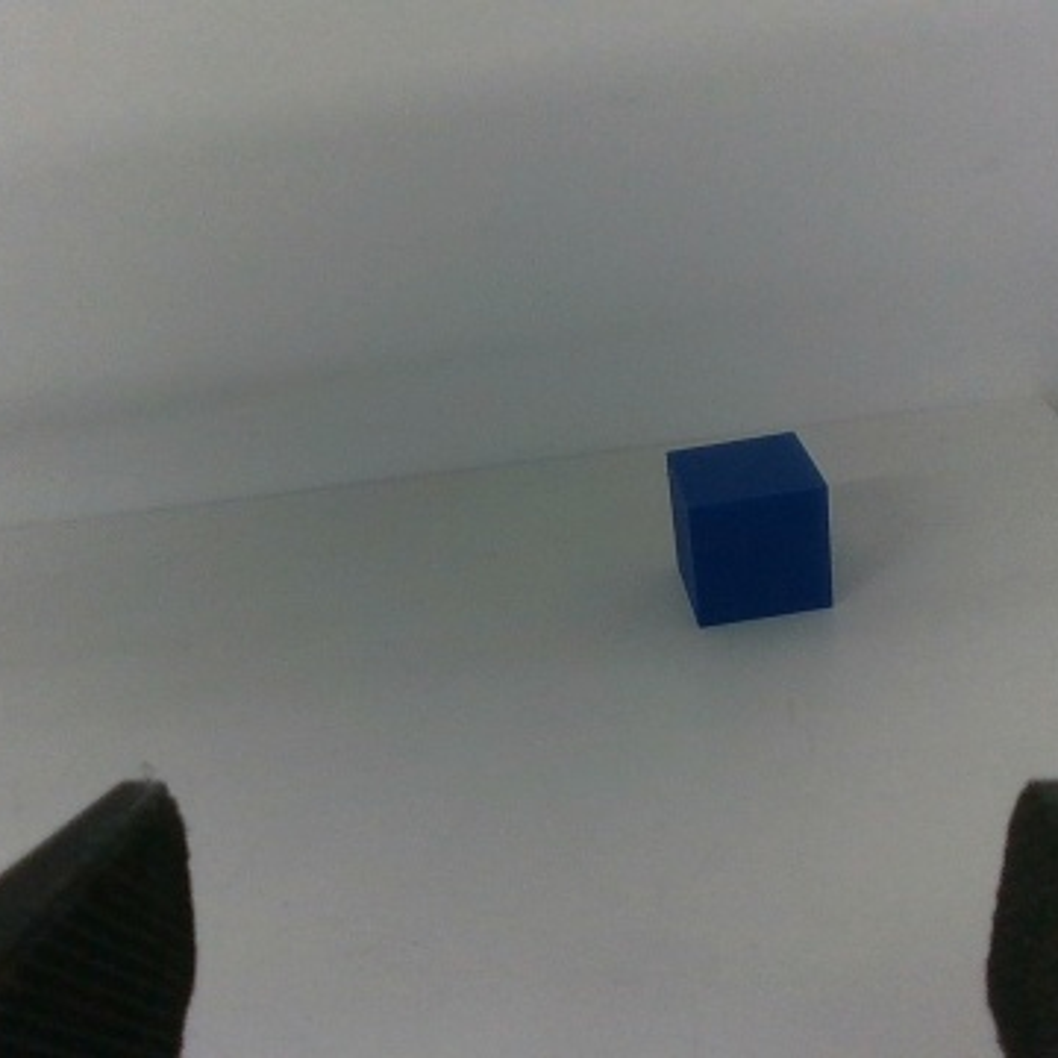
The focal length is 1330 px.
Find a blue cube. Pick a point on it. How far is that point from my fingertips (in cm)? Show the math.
Where the fingertips would meet: at (598, 880), depth ≈ 11.9 cm
Blue cube: at (747, 489), depth ≈ 47.1 cm
Ahead = object depth - fingertip depth = 47.1 - 11.9 = 35.2 cm
Right of the fingertips ≈ 7.3 cm
Down from the fingertips ≈ -4.5 cm
Total distance = √(ahead² + right² + down²) = √(35.2² + 7.3² + (-4.5)²) = 36.2 cm
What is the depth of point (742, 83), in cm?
57.8
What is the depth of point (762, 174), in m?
0.596
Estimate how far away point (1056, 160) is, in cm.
59.1
